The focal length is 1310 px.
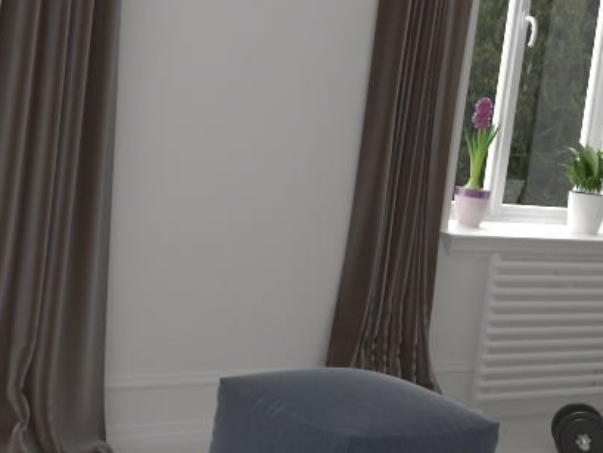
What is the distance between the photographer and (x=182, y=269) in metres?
3.90

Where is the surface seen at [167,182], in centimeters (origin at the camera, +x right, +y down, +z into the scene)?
(-39, -13, 382)

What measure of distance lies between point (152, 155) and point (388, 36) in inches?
36.1

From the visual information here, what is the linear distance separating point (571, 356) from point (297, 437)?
217 cm

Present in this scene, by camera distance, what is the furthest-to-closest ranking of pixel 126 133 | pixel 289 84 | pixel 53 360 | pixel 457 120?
pixel 457 120, pixel 289 84, pixel 126 133, pixel 53 360

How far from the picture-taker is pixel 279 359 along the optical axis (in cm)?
420

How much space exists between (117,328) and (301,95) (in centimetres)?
93

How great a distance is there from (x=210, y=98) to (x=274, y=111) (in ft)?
0.82

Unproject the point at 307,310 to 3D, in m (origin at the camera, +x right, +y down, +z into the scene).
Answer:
(0.02, 0.27, 4.24)

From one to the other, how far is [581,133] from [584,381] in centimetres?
109

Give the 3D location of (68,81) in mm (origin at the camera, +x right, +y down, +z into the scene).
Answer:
(-613, -380, 3404)

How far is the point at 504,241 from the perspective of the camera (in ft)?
15.3

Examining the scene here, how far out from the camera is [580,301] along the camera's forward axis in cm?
492

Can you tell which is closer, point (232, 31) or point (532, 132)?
point (232, 31)

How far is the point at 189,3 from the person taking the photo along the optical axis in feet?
12.3

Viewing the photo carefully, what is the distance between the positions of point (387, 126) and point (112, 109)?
1.00 m

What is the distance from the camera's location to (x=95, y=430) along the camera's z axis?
3.69 meters

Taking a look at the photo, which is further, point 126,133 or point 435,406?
point 126,133

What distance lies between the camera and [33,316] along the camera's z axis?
3.40 m

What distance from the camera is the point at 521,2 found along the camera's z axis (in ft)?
16.7

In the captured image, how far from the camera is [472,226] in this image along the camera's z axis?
4.84 m

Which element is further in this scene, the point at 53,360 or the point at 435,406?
the point at 53,360

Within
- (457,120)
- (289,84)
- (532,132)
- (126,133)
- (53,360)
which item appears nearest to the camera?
(53,360)
